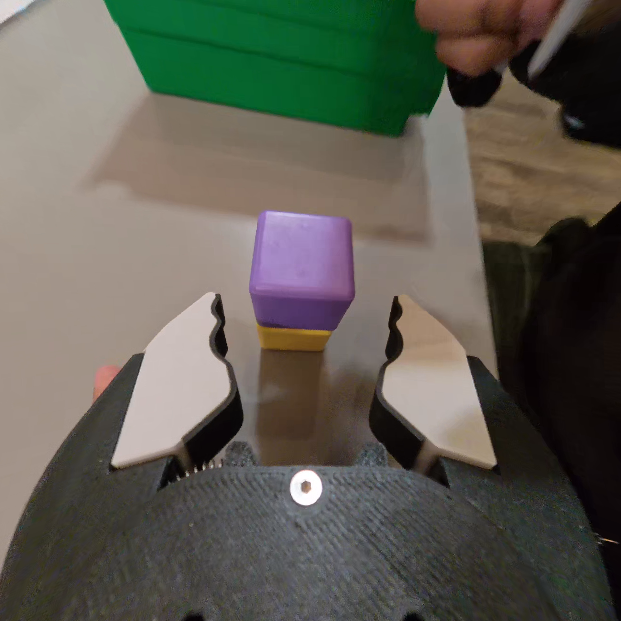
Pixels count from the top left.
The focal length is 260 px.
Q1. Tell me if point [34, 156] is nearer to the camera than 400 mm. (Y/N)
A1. Y

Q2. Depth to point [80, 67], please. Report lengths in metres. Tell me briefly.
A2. In this image, the depth of point [80, 67] is roughly 0.27 m.

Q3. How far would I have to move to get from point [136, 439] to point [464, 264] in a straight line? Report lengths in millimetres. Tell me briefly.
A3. Point [464, 264] lies at a distance from point [136, 439] of about 242 mm.

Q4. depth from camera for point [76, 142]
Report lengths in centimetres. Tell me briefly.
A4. From where the picture was taken, point [76, 142] is about 23 cm away.

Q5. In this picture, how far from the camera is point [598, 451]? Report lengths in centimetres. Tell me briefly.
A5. In this image, the depth of point [598, 451] is roughly 18 cm.

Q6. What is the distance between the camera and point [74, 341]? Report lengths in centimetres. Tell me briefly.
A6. In this image, the depth of point [74, 341] is roughly 16 cm.

